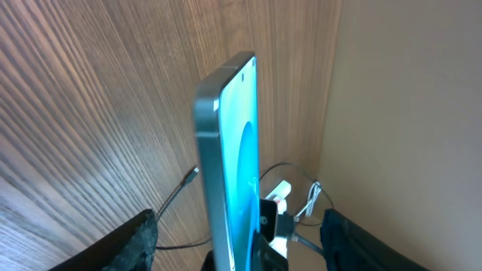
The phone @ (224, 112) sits 4.7 centimetres from the gripper's fingertips.
